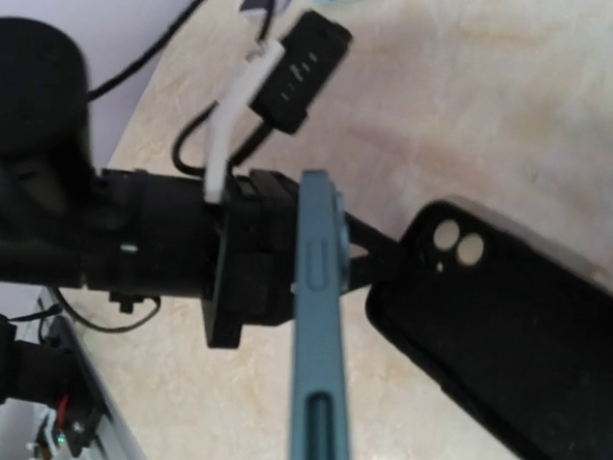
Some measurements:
[request] Which is the more distant of the surface at [179, 406] and the surface at [420, 365]?
[reply] The surface at [179, 406]
[request] In the actual world, the surface at [376, 20] is how far from the surface at [164, 162]? A rough figure will do.
[reply] 28 cm
[request] Kindly provide the distance between the surface at [547, 433] and the surface at [0, 418]. A rough figure will do.
[reply] 77 cm
